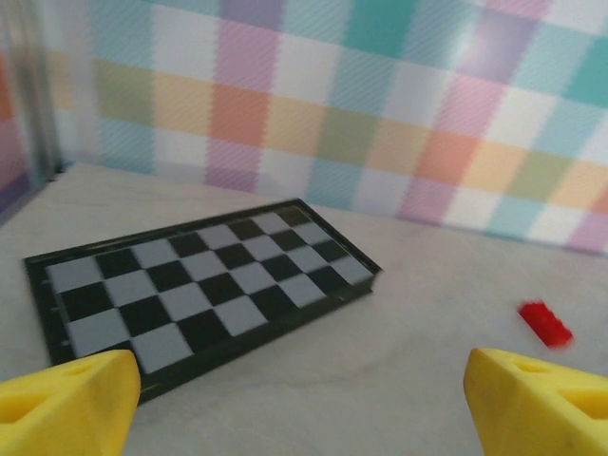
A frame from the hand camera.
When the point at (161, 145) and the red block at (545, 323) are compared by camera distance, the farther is the point at (161, 145).
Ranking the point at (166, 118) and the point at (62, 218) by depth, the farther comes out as the point at (166, 118).
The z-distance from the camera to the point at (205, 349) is 0.332 meters.
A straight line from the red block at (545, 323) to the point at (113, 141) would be 0.697 meters long.
